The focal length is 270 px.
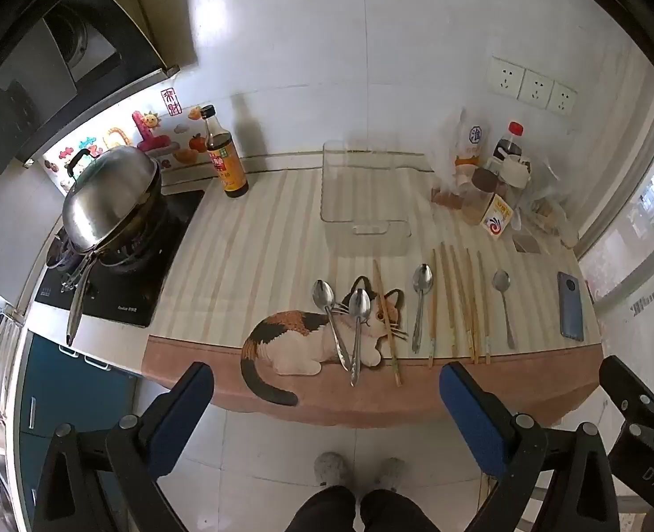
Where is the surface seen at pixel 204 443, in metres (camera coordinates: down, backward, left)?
(0.802, -0.965, 0.567)

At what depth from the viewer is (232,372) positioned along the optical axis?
1.335ft

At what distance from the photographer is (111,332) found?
0.458 meters

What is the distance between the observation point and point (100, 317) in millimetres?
478

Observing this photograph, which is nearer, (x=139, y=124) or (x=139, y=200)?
(x=139, y=200)

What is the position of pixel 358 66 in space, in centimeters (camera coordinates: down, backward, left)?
(-40.6, -44.4, -6.2)

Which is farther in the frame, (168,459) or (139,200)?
(139,200)

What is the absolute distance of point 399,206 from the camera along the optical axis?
57.7cm

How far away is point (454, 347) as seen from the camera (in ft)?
1.320

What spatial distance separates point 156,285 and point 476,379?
25.45 inches

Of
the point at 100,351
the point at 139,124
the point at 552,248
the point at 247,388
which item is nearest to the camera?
the point at 247,388

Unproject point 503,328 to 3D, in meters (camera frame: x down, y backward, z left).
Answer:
(0.107, -0.409, -0.318)

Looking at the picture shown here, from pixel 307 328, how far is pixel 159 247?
41.5cm

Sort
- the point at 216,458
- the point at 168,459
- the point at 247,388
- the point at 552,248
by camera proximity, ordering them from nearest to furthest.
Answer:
the point at 168,459, the point at 247,388, the point at 552,248, the point at 216,458

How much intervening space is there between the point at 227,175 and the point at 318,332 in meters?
0.407

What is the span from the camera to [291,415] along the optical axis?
1.340ft

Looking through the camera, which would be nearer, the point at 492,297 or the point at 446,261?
the point at 492,297

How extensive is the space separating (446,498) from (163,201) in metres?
1.470

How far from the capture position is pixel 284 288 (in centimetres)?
48.9

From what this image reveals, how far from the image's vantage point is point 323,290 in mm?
463

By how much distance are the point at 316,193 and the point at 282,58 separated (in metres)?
0.323

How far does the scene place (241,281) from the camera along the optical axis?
0.504 meters

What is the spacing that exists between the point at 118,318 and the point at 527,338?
84.1 centimetres
